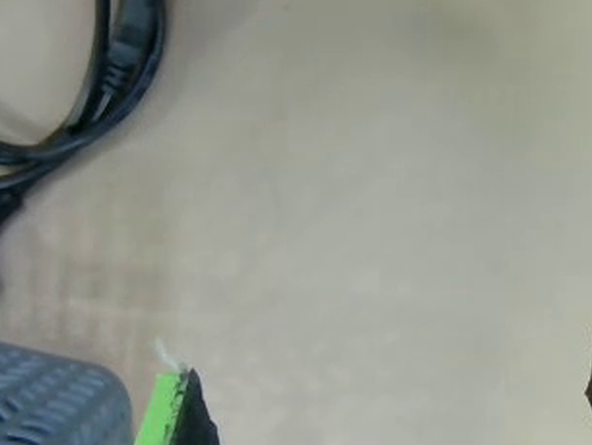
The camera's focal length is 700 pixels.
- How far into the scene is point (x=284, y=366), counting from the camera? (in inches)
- 12.2 in.
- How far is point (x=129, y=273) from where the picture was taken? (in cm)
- 31.4 cm.
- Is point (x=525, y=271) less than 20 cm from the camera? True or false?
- False.
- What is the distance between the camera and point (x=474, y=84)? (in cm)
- 28.5 cm.
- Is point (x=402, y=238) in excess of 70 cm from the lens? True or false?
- False.
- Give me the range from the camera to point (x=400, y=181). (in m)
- 0.294 m.
